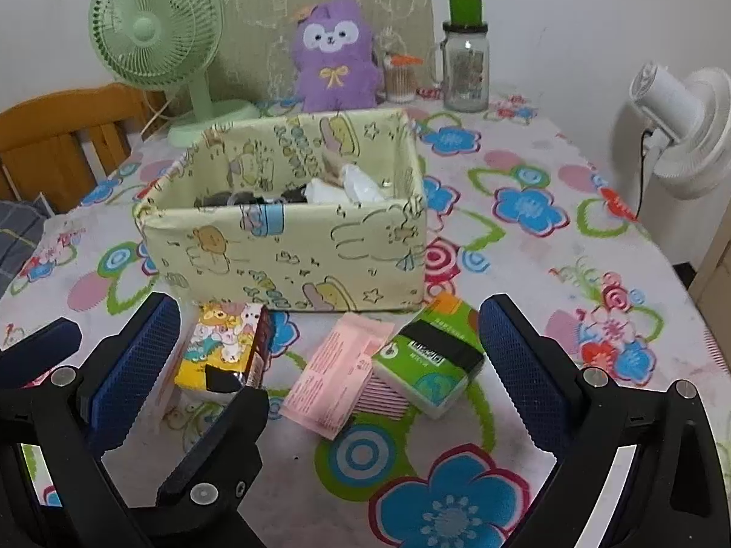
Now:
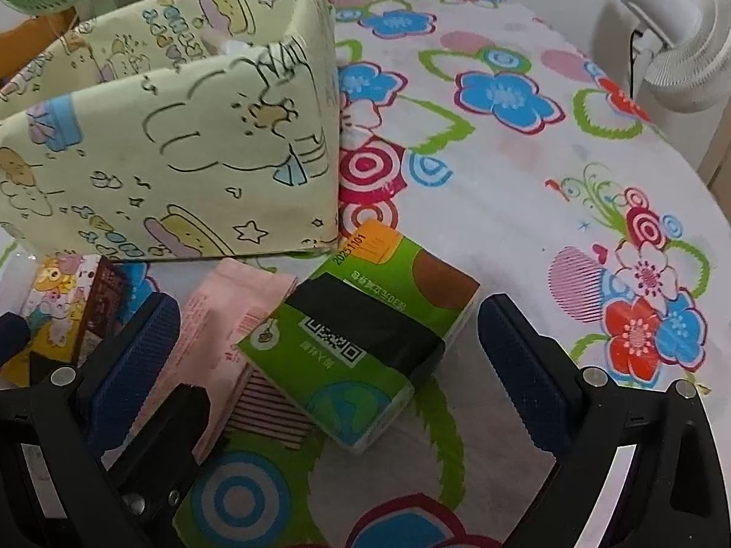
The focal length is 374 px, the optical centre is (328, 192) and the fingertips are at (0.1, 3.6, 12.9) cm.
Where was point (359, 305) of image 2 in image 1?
[440, 335]
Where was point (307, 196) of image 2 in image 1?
[412, 276]
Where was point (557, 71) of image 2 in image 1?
[569, 184]
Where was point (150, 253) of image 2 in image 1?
[296, 305]
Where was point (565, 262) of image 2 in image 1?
[556, 318]
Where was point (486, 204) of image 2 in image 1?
[510, 284]
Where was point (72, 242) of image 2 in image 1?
[232, 293]
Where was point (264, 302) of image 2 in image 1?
[378, 337]
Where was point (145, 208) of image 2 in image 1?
[308, 277]
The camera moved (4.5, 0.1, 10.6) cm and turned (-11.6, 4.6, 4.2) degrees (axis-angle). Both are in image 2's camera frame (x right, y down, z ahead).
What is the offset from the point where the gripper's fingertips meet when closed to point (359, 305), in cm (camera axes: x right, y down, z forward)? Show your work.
Same point in image 1: (440, 335)
Lens distortion: too large to triangulate
Depth by eye ~ 11.8 cm
Right of the camera = (x - centre x) * depth / focal length = (359 - 328) * 11.8 / 374 = 1.0 cm
Down from the camera = (y - centre y) * depth / focal length = (305 - 192) * 11.8 / 374 = 3.6 cm
From the fingertips = (right, down, depth) - fingertips = (1.0, 3.6, 11.8) - (0.1, 3.6, 12.9) = (0.9, 0.0, -1.1) cm
Between the fingers? yes
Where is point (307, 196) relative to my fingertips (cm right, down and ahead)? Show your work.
Same point in image 1: (412, 276)
Lens distortion: too large to triangulate
Depth by eye ~ 13.7 cm
Right of the camera = (x - centre x) * depth / focal length = (307 - 328) * 13.7 / 374 = -0.8 cm
Down from the camera = (y - centre y) * depth / focal length = (196 - 192) * 13.7 / 374 = 0.1 cm
From the fingertips = (right, down, depth) - fingertips = (-0.8, 0.1, 13.7) - (0.1, 3.6, 12.9) = (-0.9, -3.5, 0.8) cm
Between the fingers? no
